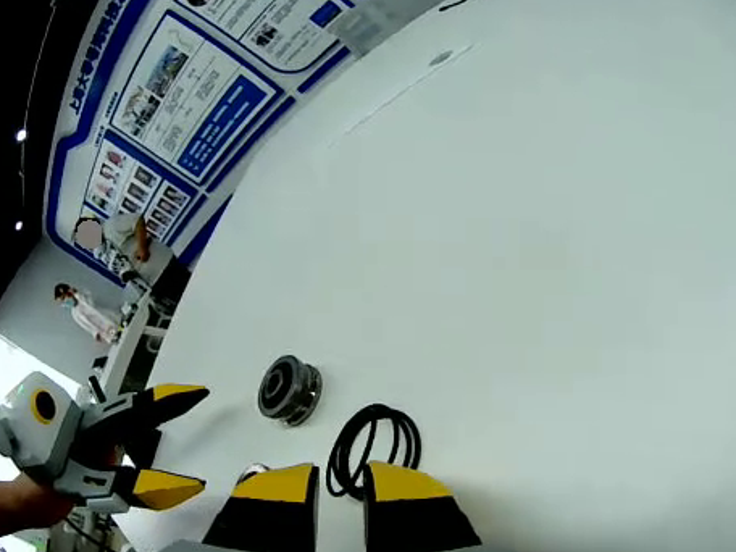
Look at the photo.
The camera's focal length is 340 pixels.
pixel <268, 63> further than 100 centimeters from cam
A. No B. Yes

B

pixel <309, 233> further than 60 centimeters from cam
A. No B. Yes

A

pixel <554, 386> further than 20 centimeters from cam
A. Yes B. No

B

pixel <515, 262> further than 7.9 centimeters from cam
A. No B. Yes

B

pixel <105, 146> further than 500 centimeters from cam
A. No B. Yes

A

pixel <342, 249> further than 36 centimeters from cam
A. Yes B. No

B

